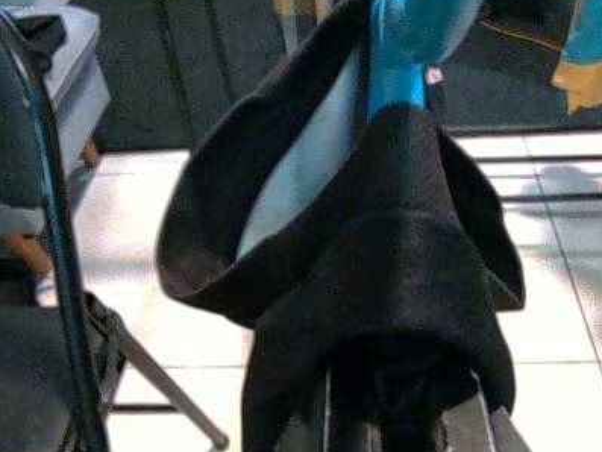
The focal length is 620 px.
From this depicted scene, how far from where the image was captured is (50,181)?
48.6 centimetres

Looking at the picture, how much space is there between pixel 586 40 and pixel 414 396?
40.29 inches

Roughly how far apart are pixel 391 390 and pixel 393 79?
0.250 feet

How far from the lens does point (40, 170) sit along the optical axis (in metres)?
0.488

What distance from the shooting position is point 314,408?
74 millimetres

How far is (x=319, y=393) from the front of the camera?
7.5cm

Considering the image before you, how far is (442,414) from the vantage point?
0.070m

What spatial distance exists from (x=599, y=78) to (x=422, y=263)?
101.7 centimetres

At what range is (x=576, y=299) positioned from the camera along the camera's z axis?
1016 mm

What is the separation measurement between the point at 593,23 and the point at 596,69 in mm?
70

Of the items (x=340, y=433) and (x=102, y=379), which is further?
(x=102, y=379)

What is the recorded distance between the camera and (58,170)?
0.489 m

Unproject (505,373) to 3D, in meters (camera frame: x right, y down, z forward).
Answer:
(0.027, 0.019, 0.078)

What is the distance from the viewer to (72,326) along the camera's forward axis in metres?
0.500

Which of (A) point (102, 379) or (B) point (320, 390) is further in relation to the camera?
(A) point (102, 379)

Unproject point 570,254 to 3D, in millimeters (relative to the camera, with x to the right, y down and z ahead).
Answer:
(496, 51, 1096)

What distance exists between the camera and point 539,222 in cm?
116.3

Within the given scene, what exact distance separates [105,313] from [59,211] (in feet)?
0.374

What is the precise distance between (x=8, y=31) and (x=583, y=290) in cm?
93.1

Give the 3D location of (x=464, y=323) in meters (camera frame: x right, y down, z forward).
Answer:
(0.021, 0.013, 0.077)
